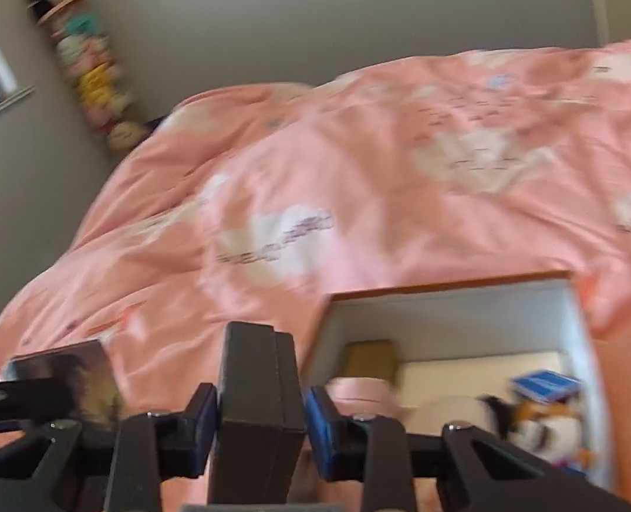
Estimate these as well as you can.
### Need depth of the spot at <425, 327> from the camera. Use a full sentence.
The spot at <425, 327> has a depth from the camera of 38.3 cm.

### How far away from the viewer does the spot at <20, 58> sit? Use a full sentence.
The spot at <20, 58> has a depth from the camera of 156.8 cm.

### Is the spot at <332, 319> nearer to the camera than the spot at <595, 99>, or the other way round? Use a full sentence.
From the camera's viewpoint, the closer of the spot at <595, 99> and the spot at <332, 319> is the spot at <332, 319>.

